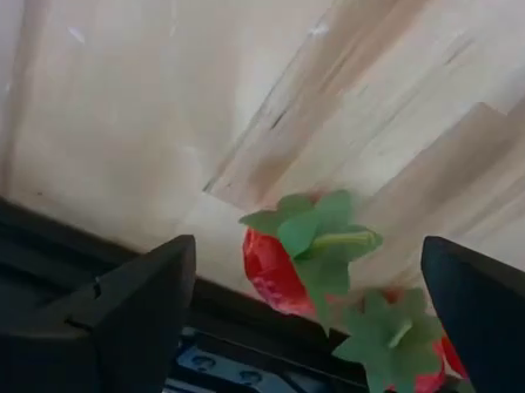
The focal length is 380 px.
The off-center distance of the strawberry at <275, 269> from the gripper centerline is 0.4 inches left.
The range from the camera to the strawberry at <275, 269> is 4.4 inches.
